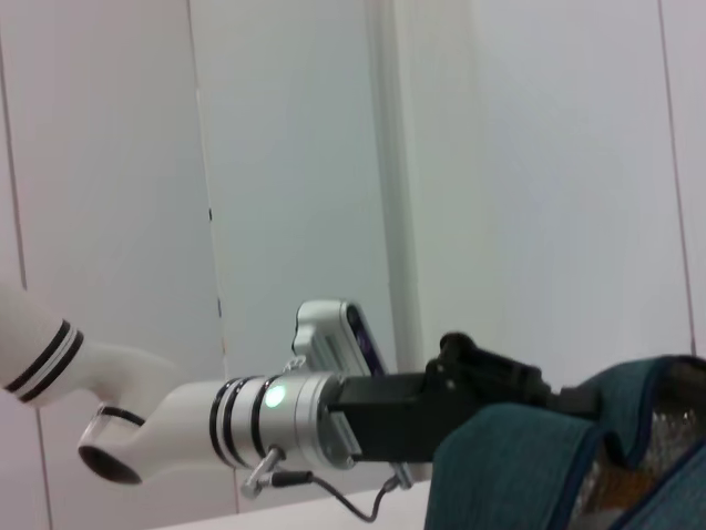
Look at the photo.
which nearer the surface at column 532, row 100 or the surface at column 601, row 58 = surface at column 601, row 58
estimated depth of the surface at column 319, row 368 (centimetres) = 42.5
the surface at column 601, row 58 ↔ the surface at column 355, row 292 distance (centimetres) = 63.4
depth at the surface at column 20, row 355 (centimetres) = 41.0
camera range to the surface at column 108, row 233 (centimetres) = 120.2
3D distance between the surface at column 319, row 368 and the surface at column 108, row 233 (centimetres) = 88.8
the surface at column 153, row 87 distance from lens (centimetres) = 119.2
